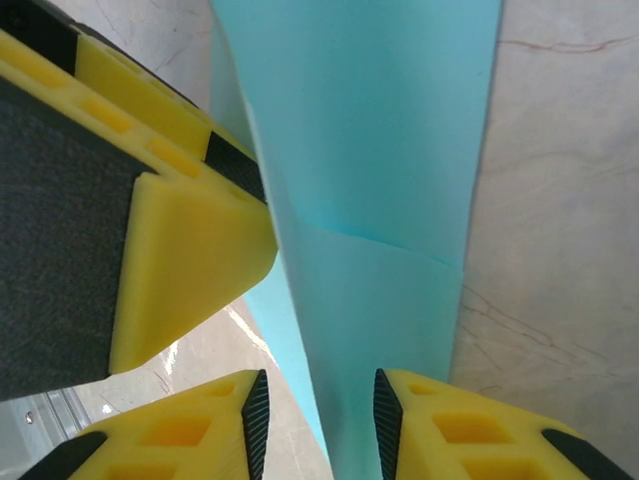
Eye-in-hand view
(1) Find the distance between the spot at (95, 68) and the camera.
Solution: about 10.2 cm
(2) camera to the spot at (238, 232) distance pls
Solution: about 7.3 cm
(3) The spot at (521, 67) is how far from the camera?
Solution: about 7.6 cm
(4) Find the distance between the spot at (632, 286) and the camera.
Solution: about 6.8 cm
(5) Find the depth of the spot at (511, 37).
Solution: about 7.6 cm
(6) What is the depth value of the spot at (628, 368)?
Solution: about 7.0 cm
